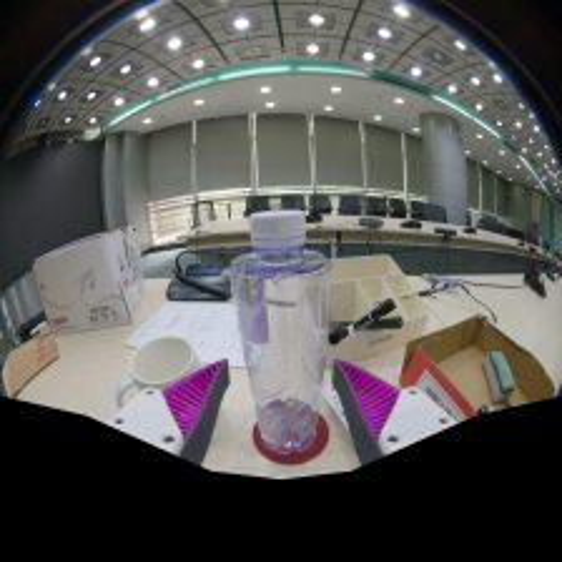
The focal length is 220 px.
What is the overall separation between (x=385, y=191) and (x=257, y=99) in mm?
3853

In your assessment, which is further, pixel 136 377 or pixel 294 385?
pixel 136 377

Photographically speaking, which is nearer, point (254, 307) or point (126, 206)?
point (254, 307)

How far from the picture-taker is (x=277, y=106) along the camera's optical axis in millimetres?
3513

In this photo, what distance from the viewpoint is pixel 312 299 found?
12.2 cm

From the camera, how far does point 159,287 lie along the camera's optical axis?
624 millimetres

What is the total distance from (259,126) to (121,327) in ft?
16.667

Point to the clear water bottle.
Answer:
(282,327)

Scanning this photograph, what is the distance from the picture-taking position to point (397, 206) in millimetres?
4802

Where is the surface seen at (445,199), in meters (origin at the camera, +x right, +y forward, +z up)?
(2.989, 2.957, 1.474)

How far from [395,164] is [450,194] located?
2.406 m

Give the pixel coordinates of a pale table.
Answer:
(101, 377)

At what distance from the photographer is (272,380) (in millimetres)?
139

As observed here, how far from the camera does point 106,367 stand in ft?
0.917

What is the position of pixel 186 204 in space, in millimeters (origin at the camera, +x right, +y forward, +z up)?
(-2179, 4465, 1720)

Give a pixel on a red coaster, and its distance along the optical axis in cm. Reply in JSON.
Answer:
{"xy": [292, 457], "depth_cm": 17.6}

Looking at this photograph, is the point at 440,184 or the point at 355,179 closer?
the point at 440,184

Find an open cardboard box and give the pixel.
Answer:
[482,367]

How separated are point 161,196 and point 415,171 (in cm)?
666.6

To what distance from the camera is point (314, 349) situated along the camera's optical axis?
13.6cm

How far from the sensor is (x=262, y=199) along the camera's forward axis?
4228 mm
